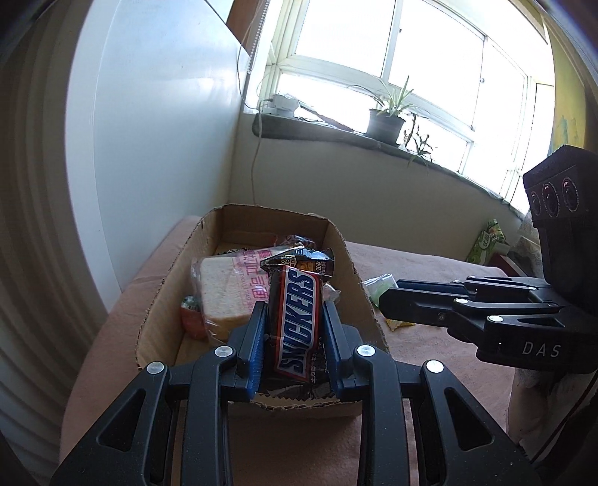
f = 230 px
What's the z-distance of the point at <353, 374> from the camera?
A) 0.071 m
B) 0.155 m
C) 0.229 m
D) 0.105 m
Answer: A) 0.071 m
Tell me the distance from the viewpoint to the point at <466, 331>.
A) 0.038 m
B) 0.158 m
C) 0.077 m
Answer: C) 0.077 m
Are the camera and the cardboard box at <351, 269> separated by more than 0.1 m?
A) No
B) Yes
Answer: B) Yes
Which is nearer to the camera, would you say: the point at <281, 89> or the point at <472, 208>?
A) the point at <472, 208>
B) the point at <281, 89>
Answer: A) the point at <472, 208>
Would the point at <364, 249> be more than 0.33 m from the camera in this shot?
A) Yes
B) No
Answer: A) Yes
Give the 3D distance separating the point at <466, 331> and the cardboard box at <351, 269>.
A) 0.337 m
B) 0.159 m
Answer: B) 0.159 m
what is distance of the point at <230, 192> to the camera
A) 1.214 m
B) 1.909 m
C) 0.772 m
Answer: C) 0.772 m
